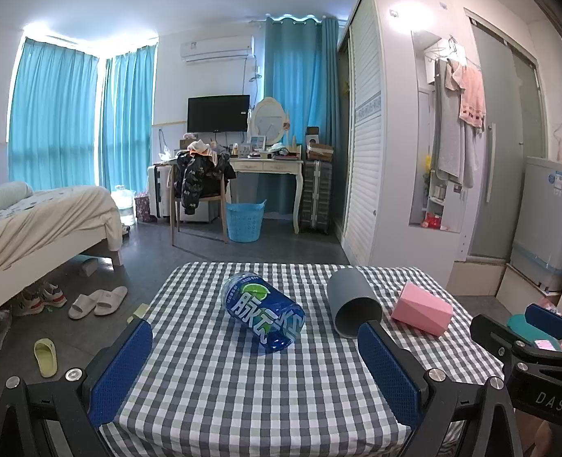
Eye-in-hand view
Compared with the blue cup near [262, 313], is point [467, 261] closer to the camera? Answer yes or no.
no

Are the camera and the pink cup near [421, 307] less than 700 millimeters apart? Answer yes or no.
yes

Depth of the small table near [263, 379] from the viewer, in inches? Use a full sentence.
From the lens, the small table near [263, 379] is about 9.7 inches away.

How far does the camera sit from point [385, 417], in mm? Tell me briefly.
Measured from the camera, point [385, 417] is 194 millimeters away.

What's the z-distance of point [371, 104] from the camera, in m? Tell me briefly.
Point [371, 104] has a depth from the camera of 1.424 meters.

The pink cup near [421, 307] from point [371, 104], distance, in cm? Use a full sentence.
In the real scene, the pink cup near [421, 307] and point [371, 104] are separated by 148.6 centimeters, point to point.

